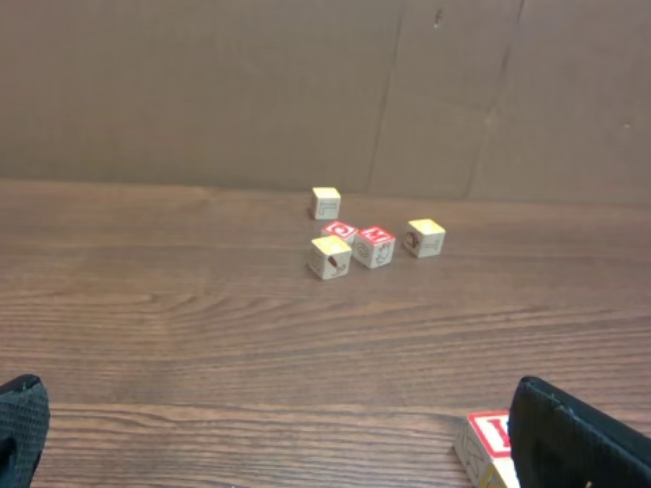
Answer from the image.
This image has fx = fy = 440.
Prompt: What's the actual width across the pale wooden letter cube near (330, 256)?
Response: about 0.041 meters

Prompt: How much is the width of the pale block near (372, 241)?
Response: about 0.040 meters

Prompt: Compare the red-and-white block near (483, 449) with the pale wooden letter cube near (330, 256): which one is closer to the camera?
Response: the red-and-white block

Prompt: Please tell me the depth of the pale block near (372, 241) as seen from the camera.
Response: about 0.447 meters

